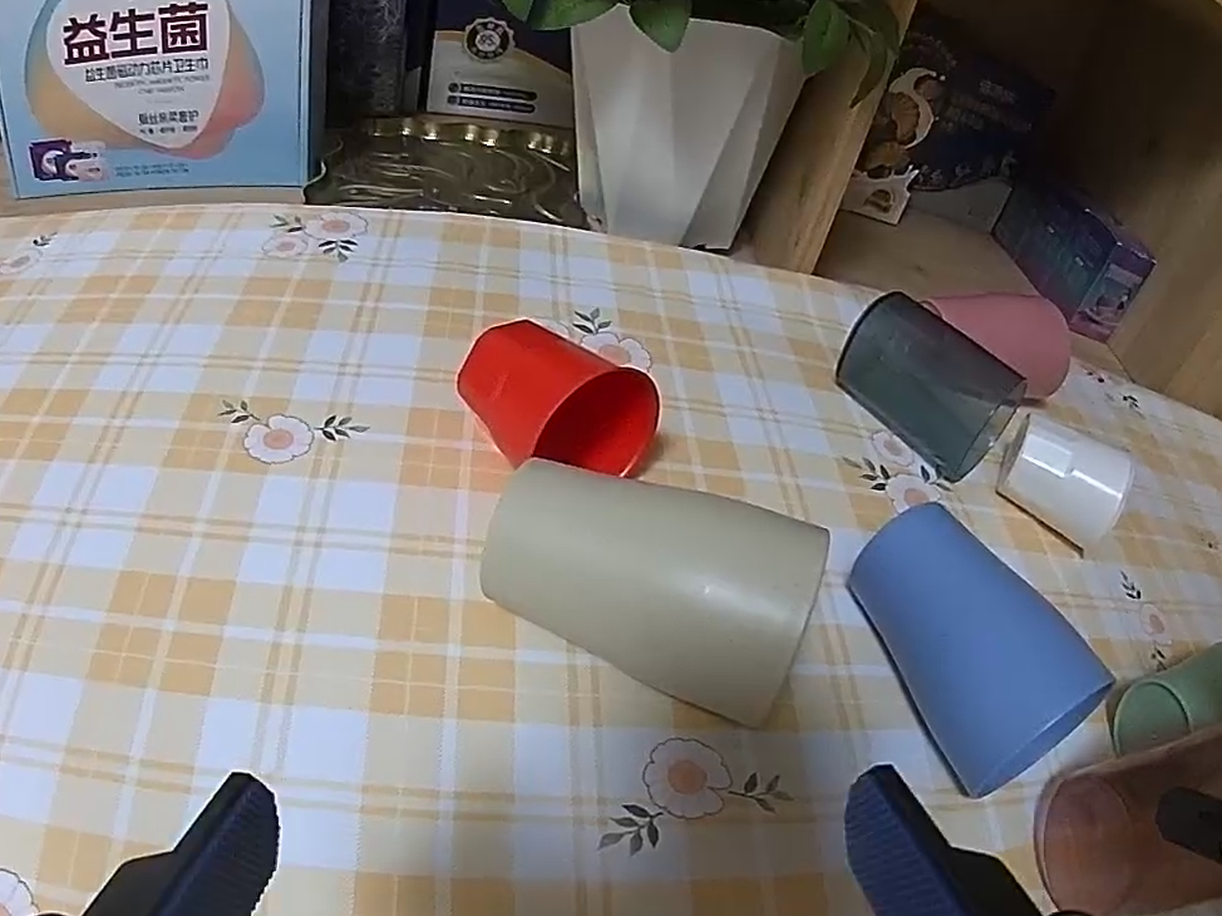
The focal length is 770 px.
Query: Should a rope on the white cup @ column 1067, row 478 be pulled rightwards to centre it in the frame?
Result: no
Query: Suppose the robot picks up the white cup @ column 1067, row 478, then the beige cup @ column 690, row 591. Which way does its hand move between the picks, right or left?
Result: left
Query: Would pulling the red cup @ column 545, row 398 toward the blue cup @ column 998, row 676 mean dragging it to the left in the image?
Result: no
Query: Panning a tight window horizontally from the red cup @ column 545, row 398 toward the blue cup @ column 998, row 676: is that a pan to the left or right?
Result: right
